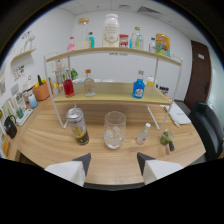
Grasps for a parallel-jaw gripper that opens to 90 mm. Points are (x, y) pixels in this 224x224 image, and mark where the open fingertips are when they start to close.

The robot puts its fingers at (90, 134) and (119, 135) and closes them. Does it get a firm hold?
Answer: No

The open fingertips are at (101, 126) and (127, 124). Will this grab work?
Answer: Yes

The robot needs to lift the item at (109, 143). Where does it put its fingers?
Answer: [[101, 124], [128, 126]]

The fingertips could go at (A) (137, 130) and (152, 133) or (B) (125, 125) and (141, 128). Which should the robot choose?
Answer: A

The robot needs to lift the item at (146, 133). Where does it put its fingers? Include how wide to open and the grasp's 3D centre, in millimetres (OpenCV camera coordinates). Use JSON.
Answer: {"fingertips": [[137, 129], [153, 133]], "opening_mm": 64, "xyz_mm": [120, 69, 296]}

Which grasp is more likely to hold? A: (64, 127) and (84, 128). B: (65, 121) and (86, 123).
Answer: B

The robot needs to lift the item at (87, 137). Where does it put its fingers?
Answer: [[67, 121], [85, 121]]

